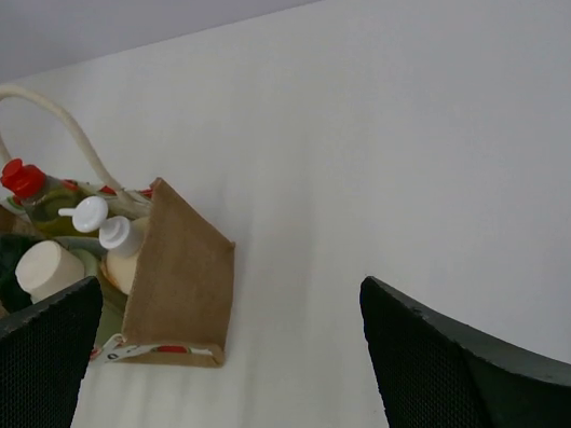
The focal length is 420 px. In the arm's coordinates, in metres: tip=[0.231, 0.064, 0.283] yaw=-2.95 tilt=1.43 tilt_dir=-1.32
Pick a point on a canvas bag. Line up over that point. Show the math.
Canvas bag: at (176, 319)
Going straight down, the gripper lands at: (344, 399)
Gap right in the picture ≈ -0.119 m
Gap up in the picture ≈ 0.057 m
Picture right, in the arm's axes = (cos(yaw), sin(yaw)) = (cos(-2.95), sin(-2.95)) = (-0.982, -0.190)
Picture up, in the arm's axes = (-sin(yaw), cos(yaw)) = (0.190, -0.982)
Move = gap right · picture right + gap up · picture up = -0.119 · (-0.982, -0.190) + 0.057 · (0.190, -0.982) = (0.128, -0.033) m
New position = tip + move = (0.231, 0.064) + (0.128, -0.033) = (0.359, 0.031) m
Distance to move = √(0.128² + (-0.033)²) = 0.132 m
Already lined up (within 0.02 m)? 0.132 ≥ 0.02, so no
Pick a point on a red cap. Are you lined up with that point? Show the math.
Red cap: at (25, 179)
Going straight down, the gripper lands at: (344, 399)
Gap right in the picture ≈ -0.217 m
Gap up in the picture ≈ 0.156 m
Picture right, in the arm's axes = (cos(yaw), sin(yaw)) = (cos(-2.95), sin(-2.95)) = (-0.982, -0.190)
Picture up, in the arm's axes = (-sin(yaw), cos(yaw)) = (0.190, -0.982)
Move = gap right · picture right + gap up · picture up = -0.217 · (-0.982, -0.190) + 0.156 · (0.190, -0.982) = (0.243, -0.112) m
New position = tip + move = (0.231, 0.064) + (0.243, -0.112) = (0.474, -0.048) m
Distance to move = √(0.243² + (-0.112)²) = 0.268 m
Lined up (within 0.02 m)? 0.268 ≥ 0.02, so no
